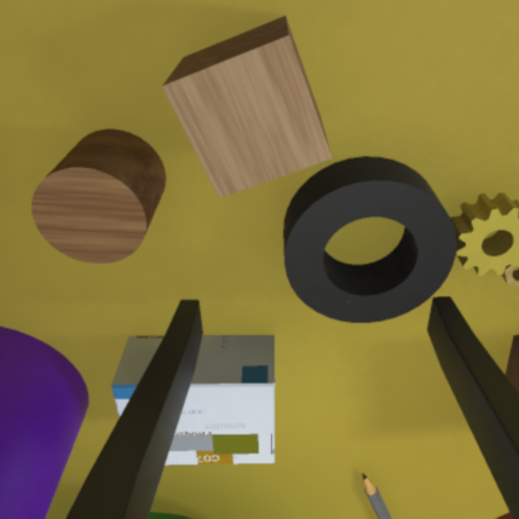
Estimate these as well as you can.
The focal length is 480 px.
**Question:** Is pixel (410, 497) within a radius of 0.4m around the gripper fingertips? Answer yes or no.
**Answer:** Yes.

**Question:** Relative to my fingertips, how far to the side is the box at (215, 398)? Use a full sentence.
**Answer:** The lateral shift required before the jaws line up with the box at (215, 398) is 3.8cm to the left.

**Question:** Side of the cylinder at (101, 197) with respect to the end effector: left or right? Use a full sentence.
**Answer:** To grasp the cylinder at (101, 197), the jaws have to slide left.

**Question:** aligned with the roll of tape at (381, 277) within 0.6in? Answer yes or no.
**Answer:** No.

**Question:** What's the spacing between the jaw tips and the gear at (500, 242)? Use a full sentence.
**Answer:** The gear at (500, 242) is located 7.3cm from the end effector's fingertips.

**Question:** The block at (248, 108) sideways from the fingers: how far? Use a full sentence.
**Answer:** The lateral move that lines the hand up with the block at (248, 108) is 2.0cm to the left.

